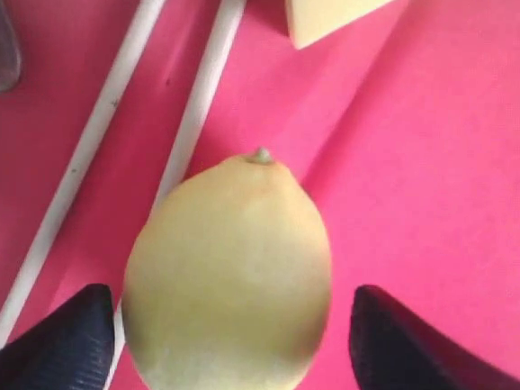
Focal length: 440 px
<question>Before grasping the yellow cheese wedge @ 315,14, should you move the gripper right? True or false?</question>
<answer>True</answer>
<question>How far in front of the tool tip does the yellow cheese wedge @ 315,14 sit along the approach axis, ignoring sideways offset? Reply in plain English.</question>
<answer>Along the gripper's pointing direction, the yellow cheese wedge @ 315,14 lies ahead of the fingertips by 0.7 cm.</answer>
